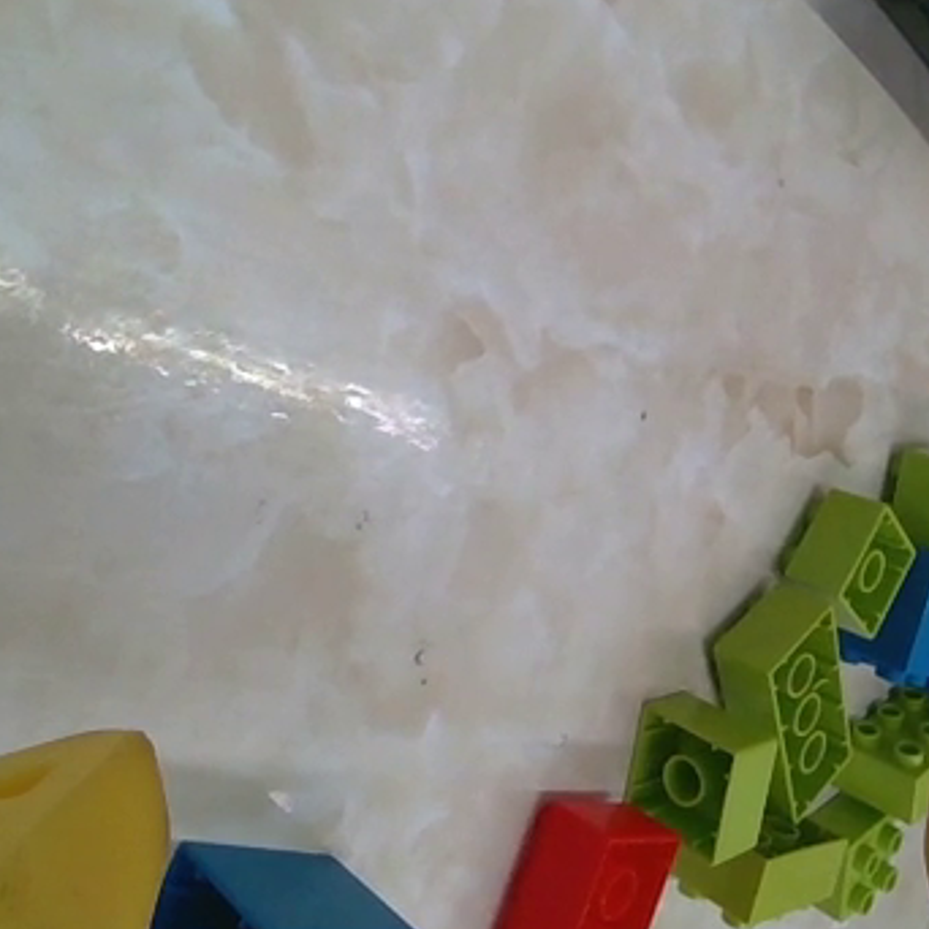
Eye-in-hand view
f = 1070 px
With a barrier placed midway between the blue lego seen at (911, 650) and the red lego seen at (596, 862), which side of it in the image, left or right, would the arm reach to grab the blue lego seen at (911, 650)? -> Right.
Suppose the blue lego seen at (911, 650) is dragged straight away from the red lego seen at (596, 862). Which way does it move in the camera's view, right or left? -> Right.
